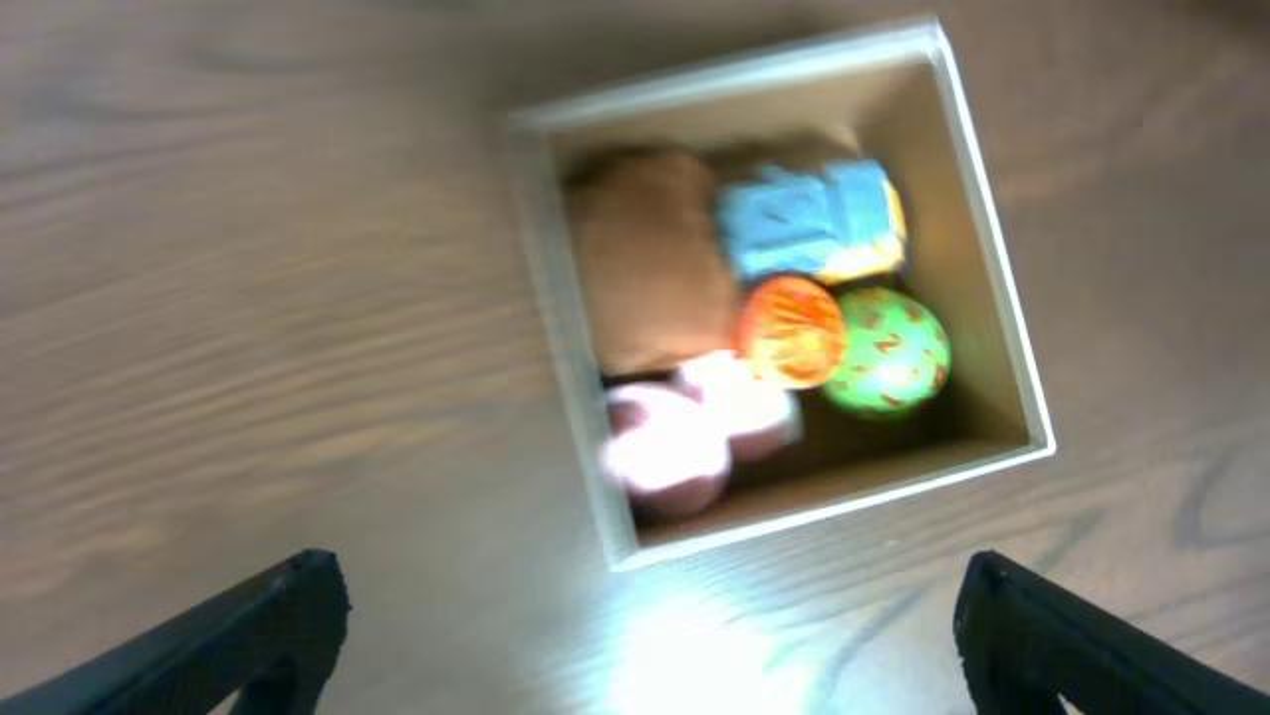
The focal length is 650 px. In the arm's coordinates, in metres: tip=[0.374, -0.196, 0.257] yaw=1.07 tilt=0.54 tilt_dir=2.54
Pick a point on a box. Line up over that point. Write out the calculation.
Box: pixel (862, 86)
Spot straight below the gripper: (608, 471)
Gap right in the image: about 0.120 m
Gap up in the image: about 0.184 m
Image right, in the arm's axes = (cos(yaw), sin(yaw)) = (cos(1.07), sin(1.07)) = (0.480, 0.877)
Image up, in the arm's axes = (-sin(yaw), cos(yaw)) = (-0.877, 0.480)
Move = gap right * image right + gap up * image up = 0.120 * (0.480, 0.877) + 0.184 * (-0.877, 0.480) = (-0.104, 0.194) m
New position = tip + move = (0.374, -0.196) + (-0.104, 0.194) = (0.270, -0.002) m
Distance to move = sqrt((-0.104)^2 + 0.194^2) = 0.220 m
Lined up to begin with (within 0.02 m)? 0.220 >= 0.02, so no
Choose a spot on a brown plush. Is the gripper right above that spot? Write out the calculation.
Brown plush: pixel (659, 285)
Spot straight below the gripper: (608, 471)
Gap right in the image: about 0.022 m
Gap up in the image: about 0.083 m
Image right, in the arm's axes = (cos(yaw), sin(yaw)) = (cos(1.07), sin(1.07)) = (0.480, 0.877)
Image up, in the arm's axes = (-sin(yaw), cos(yaw)) = (-0.877, 0.480)
Move = gap right * image right + gap up * image up = 0.022 * (0.480, 0.877) + 0.083 * (-0.877, 0.480) = (-0.062, 0.059) m
New position = tip + move = (0.374, -0.196) + (-0.062, 0.059) = (0.312, -0.137) m
Distance to move = sqrt((-0.062)^2 + 0.059^2) = 0.086 m
Lined up (within 0.02 m)? 0.086 >= 0.02, so no
